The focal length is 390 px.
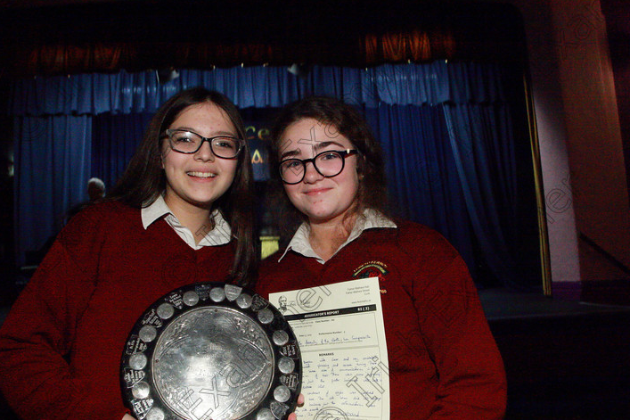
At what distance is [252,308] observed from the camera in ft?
3.49

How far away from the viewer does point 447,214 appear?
5.41 m

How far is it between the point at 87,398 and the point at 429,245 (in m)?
1.04

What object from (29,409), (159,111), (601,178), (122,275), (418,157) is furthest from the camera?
(418,157)

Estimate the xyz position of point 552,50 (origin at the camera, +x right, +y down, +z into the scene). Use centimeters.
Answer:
(171, -115, 287)

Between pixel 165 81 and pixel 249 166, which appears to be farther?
pixel 165 81

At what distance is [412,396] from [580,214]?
80.1 inches

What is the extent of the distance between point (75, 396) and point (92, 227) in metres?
0.49

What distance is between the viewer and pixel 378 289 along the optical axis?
3.62ft

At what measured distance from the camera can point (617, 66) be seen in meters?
2.24

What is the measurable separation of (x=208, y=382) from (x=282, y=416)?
0.21 m

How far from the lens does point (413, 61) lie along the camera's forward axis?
447 centimetres

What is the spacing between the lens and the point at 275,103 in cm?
577

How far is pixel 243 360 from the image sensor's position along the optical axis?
103 cm

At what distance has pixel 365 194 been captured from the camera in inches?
54.8

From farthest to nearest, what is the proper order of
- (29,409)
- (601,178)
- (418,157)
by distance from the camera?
1. (418,157)
2. (601,178)
3. (29,409)

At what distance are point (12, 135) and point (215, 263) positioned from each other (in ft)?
18.0

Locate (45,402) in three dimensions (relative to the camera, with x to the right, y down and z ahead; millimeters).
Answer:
(-691, 493, 981)

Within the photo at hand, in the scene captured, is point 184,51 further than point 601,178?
Yes

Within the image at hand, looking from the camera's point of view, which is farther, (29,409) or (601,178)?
(601,178)

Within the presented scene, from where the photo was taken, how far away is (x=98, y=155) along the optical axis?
262 inches

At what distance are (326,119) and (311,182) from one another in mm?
232

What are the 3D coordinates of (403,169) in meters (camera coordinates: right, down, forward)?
(1.29, -0.58, 5.73)
